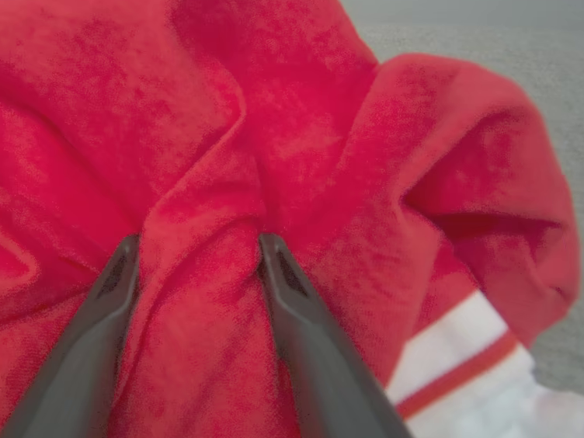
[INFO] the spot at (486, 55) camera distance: 201 millimetres.
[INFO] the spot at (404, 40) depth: 209 millimetres.
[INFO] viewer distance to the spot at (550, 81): 186 millimetres.
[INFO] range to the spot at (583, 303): 118 millimetres.
